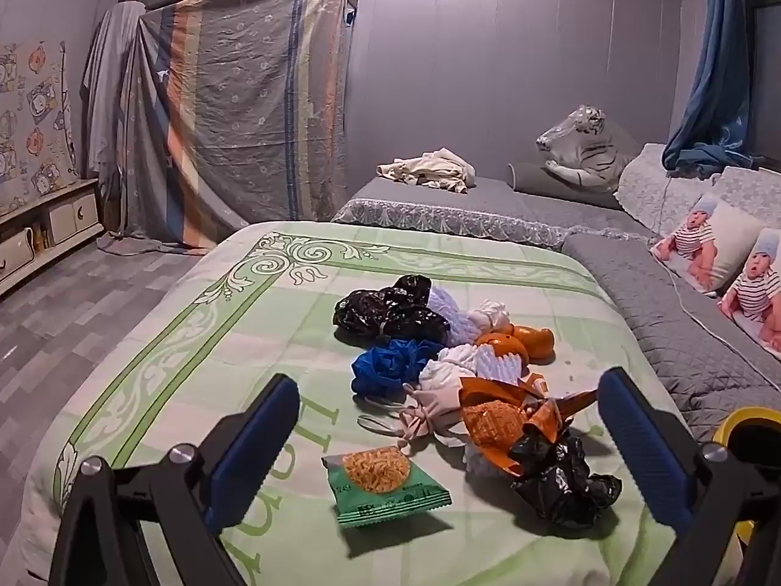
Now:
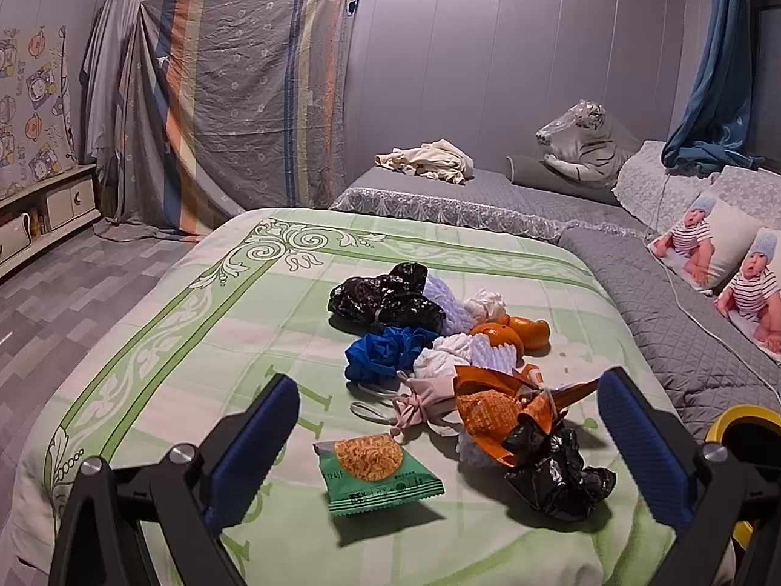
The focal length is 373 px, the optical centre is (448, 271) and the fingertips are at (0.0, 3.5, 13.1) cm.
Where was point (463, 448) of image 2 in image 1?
[470, 458]
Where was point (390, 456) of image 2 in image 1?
[398, 468]
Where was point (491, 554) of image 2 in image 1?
[500, 562]
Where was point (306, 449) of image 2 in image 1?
[315, 462]
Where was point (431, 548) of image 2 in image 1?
[440, 558]
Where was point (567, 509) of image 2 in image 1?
[573, 516]
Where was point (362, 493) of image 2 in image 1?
[371, 505]
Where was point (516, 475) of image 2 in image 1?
[523, 484]
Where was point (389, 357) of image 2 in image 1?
[395, 370]
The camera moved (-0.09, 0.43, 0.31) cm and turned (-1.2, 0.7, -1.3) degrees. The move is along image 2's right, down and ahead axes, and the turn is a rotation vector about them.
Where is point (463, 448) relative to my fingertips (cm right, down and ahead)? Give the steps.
In image 1: (470, 458)
Lens distortion: too large to triangulate
Estimated depth ≈ 27.3 cm
Right of the camera ≈ 1.2 cm
Down from the camera ≈ 14.1 cm
Offset = (right, down, depth) - fingertips = (1.2, 14.1, 27.3) - (0.0, 3.5, 13.1) = (1.2, 10.6, 14.2) cm
Is that point where the fingertips would close? no
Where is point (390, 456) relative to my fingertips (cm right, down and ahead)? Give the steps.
In image 1: (398, 468)
Lens distortion: too large to triangulate
Estimated depth ≈ 23.3 cm
Right of the camera ≈ -4.0 cm
Down from the camera ≈ 12.8 cm
Offset = (right, down, depth) - fingertips = (-4.0, 12.8, 23.3) - (0.0, 3.5, 13.1) = (-4.0, 9.3, 10.2) cm
Is that point where the fingertips would close? no
